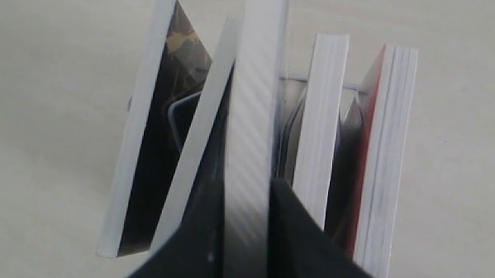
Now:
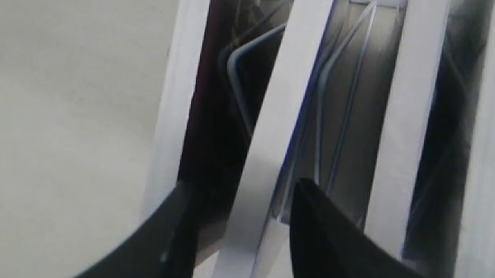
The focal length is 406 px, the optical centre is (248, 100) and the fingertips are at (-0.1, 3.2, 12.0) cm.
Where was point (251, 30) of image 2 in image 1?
[186, 91]
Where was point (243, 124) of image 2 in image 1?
[177, 153]
